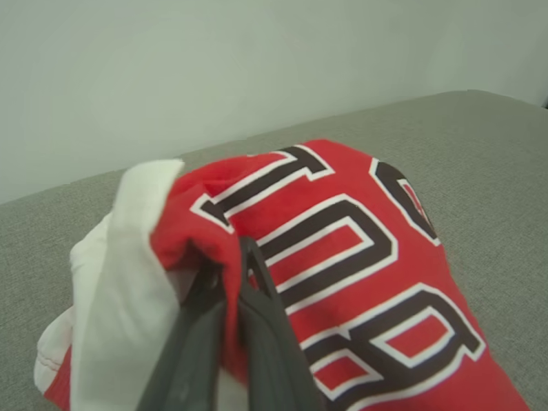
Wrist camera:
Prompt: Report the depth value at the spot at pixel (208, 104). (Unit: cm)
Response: approximately 43.4 cm

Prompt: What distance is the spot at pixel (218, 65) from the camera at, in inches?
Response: approximately 16.2 in

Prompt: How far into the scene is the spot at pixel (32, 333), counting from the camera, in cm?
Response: approximately 16.8 cm

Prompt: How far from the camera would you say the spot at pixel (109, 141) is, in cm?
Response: approximately 38.8 cm

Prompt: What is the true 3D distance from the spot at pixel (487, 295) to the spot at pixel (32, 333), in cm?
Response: approximately 27.7 cm

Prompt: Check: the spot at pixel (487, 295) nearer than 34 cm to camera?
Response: yes

